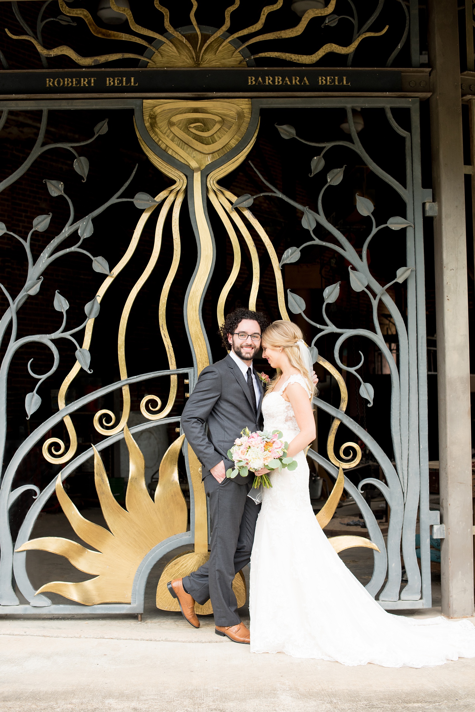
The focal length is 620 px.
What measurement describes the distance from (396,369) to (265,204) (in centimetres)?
909

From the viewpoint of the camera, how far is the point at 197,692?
3.03 m

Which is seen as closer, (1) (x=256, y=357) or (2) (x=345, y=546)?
(2) (x=345, y=546)

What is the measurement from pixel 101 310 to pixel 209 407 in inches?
285

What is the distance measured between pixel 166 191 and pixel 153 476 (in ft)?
20.0

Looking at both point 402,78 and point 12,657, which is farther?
point 402,78

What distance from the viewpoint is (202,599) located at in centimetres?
388

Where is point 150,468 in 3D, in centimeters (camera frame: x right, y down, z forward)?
(-149, 194, 1062)

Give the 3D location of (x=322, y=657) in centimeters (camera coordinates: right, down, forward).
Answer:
(47, 165, 337)

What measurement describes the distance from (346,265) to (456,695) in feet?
29.5

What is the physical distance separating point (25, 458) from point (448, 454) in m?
5.61

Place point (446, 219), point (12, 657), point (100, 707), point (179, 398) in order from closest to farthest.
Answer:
point (100, 707) < point (12, 657) < point (446, 219) < point (179, 398)

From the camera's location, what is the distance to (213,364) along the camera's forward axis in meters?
3.84

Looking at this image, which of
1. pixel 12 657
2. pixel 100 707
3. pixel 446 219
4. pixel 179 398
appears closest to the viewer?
pixel 100 707

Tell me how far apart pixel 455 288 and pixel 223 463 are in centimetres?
191

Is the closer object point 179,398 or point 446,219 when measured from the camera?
point 446,219

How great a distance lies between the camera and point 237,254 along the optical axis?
4.28 metres

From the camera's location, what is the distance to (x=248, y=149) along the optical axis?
168 inches

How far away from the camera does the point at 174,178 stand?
4.32 metres

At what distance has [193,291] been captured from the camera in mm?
4227

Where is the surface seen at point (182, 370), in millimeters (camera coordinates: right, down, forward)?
(-367, 94, 4078)

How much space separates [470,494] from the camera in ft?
13.2

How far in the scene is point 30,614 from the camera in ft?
13.3
